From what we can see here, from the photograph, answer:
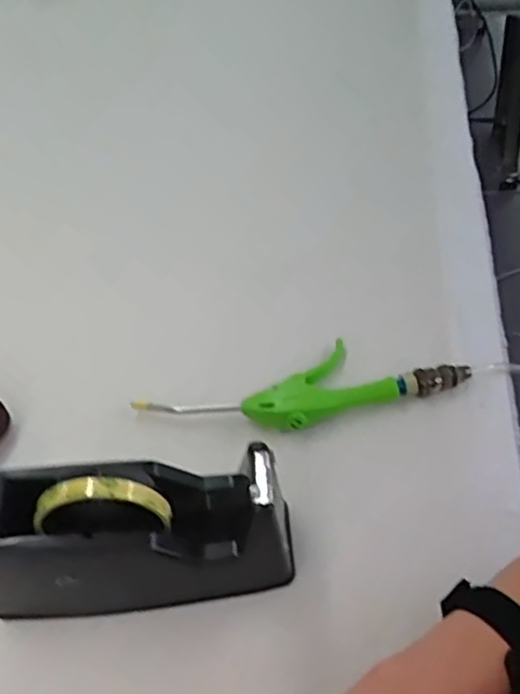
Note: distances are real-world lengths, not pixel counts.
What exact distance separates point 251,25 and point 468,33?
542 millimetres

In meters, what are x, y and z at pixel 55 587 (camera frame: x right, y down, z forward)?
(-0.132, 0.157, 0.441)

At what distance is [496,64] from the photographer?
5.472 feet

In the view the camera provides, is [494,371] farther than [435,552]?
Yes

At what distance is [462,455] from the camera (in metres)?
0.527

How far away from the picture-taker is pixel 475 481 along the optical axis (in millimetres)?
511

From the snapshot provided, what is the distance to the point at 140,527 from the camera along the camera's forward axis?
42.0 cm

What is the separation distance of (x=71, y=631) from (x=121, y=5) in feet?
4.342

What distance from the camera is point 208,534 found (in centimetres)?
44.4

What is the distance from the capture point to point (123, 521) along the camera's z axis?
0.417m

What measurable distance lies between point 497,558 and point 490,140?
1.695 m

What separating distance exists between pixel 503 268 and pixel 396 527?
5.249ft

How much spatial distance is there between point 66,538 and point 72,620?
0.082 meters

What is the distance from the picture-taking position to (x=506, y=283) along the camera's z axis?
6.198 feet

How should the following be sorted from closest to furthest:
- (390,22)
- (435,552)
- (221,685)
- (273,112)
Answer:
1. (221,685)
2. (435,552)
3. (390,22)
4. (273,112)

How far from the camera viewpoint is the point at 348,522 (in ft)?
1.617

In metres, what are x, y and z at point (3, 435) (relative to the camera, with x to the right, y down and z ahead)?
(-0.206, 0.072, 0.561)

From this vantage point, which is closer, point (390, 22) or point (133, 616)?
point (133, 616)

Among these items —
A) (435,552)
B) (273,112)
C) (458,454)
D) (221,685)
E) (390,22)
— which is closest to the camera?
(221,685)

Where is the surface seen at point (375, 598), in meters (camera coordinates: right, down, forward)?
(0.081, 0.175, 0.458)

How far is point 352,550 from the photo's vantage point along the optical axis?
0.480 meters

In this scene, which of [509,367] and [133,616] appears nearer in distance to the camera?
[133,616]

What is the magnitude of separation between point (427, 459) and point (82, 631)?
0.281 m
